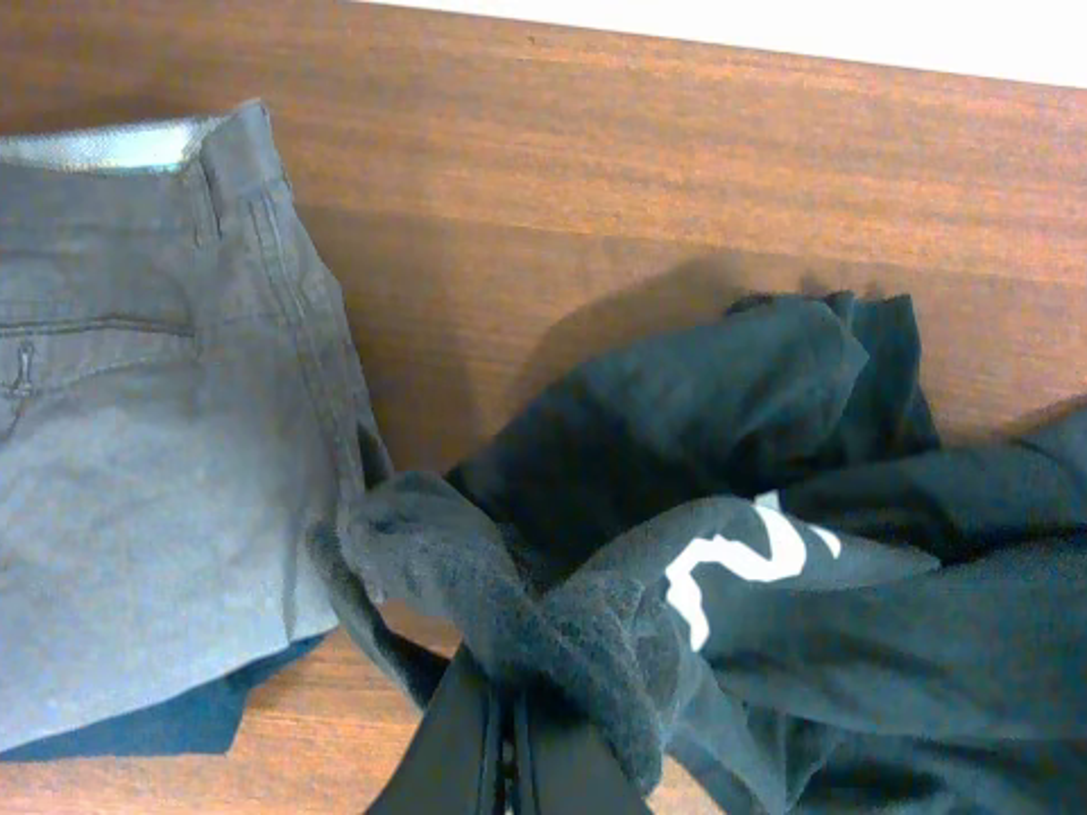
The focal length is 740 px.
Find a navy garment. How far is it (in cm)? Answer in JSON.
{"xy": [184, 725], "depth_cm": 32.2}
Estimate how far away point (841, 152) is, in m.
0.47
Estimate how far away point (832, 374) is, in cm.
39.4
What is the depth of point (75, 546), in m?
0.29
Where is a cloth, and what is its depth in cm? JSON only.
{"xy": [84, 442], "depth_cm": 29.7}
